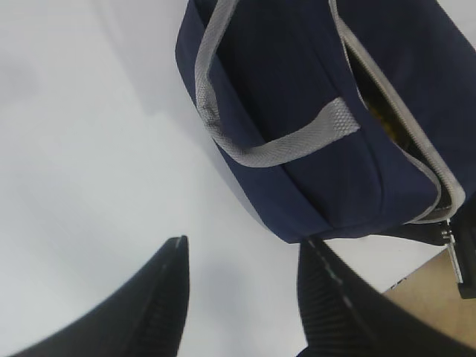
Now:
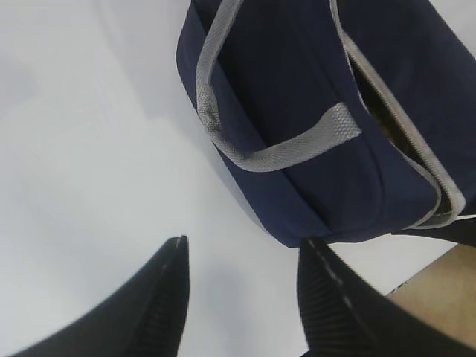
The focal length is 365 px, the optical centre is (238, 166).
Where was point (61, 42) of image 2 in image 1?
[58, 37]
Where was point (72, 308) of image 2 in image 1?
[71, 305]
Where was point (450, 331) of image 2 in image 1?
[449, 327]
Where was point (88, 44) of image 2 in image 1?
[85, 40]
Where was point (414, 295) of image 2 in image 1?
[413, 291]
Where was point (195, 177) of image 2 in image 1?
[194, 174]
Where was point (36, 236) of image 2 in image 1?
[34, 233]
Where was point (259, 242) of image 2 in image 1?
[258, 239]
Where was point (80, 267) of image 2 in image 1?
[79, 264]
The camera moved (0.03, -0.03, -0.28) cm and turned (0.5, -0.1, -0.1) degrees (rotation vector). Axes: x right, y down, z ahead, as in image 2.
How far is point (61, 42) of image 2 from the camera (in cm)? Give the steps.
Match in image 1: (58, 37)
Lens distortion: small
With the camera's turn undone = (58, 37) rotated by (-0.5, 0.1, 0.1) degrees = (60, 40)
Shift in y = 40 - 42 = -2 px, too small to triangulate
Depth ~ 39.0 cm
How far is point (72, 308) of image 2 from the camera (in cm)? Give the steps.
Match in image 1: (71, 305)
Lens distortion: small
With the camera's turn undone = (71, 305) rotated by (-0.5, 0.1, 0.1) degrees = (71, 308)
Shift in x = 71 - 72 = -1 px, too small to triangulate
Depth ~ 35.1 cm
